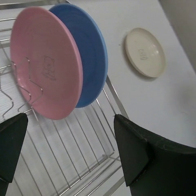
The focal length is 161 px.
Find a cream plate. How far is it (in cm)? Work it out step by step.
Location: (145, 52)
Edges: (130, 31), (160, 75)
Span in pixels = sqrt((160 - 130)**2 + (75 - 31)**2) = 53 px
True span ~ 20.0 cm
Depth = focal length * true span / span in pixels = 161 * 20.0 / 53 = 60.8 cm
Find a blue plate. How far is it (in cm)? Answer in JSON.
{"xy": [93, 61], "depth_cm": 28.4}
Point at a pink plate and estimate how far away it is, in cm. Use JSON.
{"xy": [47, 61], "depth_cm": 29.3}
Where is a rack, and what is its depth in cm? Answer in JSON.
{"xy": [70, 151], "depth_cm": 39.2}
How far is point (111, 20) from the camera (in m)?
0.572
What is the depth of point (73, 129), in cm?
41.0
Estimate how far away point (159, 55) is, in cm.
63.3
